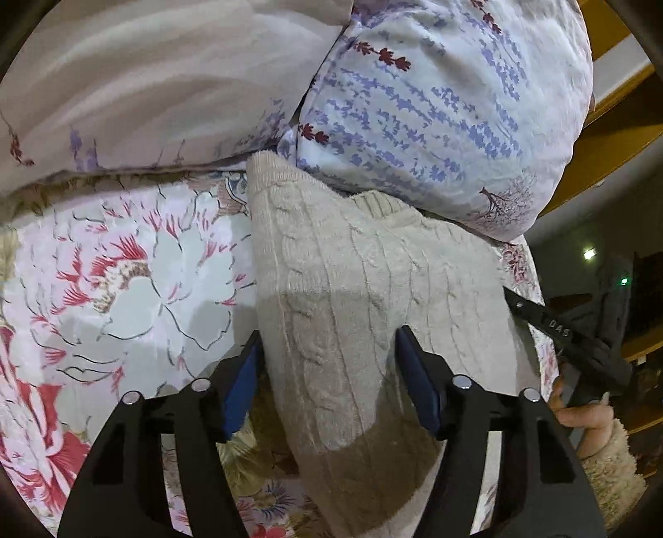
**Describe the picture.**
Black gripper jaws hover over a folded cream cable-knit item lying on a flowery bed by two pillows, while a person's hand holds another gripper at the right.

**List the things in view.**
Knitted garment, two pillows, floral sheet, grippers, a hand

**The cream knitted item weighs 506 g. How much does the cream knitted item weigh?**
The cream knitted item weighs 506 g.

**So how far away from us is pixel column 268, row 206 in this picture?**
11.8 cm

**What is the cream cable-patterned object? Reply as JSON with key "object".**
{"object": "folded knitted garment"}

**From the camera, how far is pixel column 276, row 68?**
9.6 cm

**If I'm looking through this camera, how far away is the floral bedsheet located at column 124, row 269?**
10.1 cm

